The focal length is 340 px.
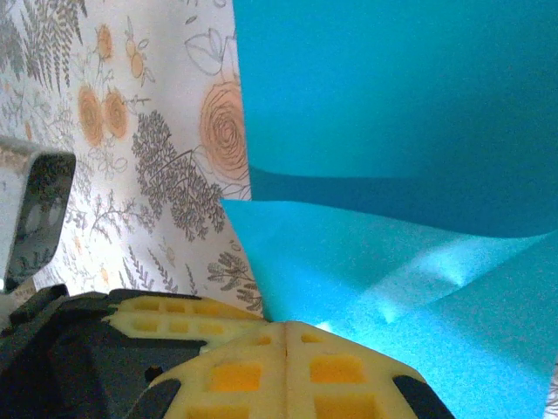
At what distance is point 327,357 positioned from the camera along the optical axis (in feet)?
0.23

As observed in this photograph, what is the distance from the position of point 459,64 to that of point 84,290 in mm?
371

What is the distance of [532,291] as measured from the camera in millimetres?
78

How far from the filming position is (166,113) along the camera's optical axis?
16.6 cm

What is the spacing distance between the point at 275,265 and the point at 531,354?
7.7 cm

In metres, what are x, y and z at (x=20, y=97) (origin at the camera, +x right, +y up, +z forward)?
(-0.263, 0.113, 0.339)

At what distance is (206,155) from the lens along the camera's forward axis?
15.2 centimetres

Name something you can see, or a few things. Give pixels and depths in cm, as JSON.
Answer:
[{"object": "sheet", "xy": [392, 105], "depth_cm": 9.0}]

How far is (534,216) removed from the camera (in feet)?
0.24

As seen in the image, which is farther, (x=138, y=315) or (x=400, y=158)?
(x=138, y=315)

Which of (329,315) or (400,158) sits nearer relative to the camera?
(400,158)

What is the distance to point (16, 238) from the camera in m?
0.10

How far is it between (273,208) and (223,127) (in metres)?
0.04

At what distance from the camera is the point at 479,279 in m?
0.09

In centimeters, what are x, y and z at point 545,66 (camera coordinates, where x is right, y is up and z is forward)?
(5.3, 2.9, 6.8)

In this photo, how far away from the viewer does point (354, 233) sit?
0.332ft

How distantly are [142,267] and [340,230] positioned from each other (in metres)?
0.17

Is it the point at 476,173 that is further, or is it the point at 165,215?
the point at 165,215
